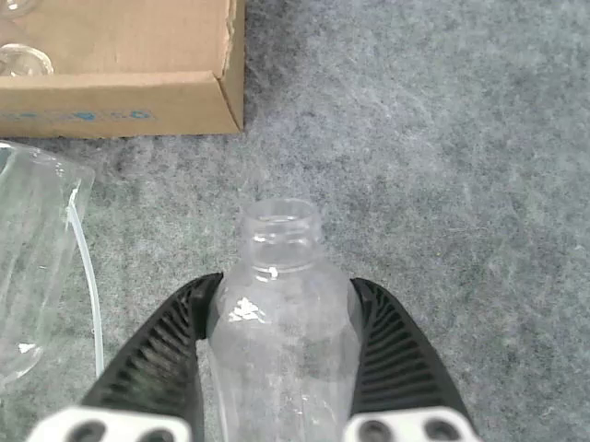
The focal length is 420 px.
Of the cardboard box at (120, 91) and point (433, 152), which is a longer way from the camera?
Point (433, 152).
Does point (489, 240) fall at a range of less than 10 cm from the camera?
No.
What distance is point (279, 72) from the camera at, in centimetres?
About 19.9 cm.
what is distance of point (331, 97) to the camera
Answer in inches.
About 7.7 in.
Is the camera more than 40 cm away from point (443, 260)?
No.
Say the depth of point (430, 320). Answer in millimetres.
About 180 mm.
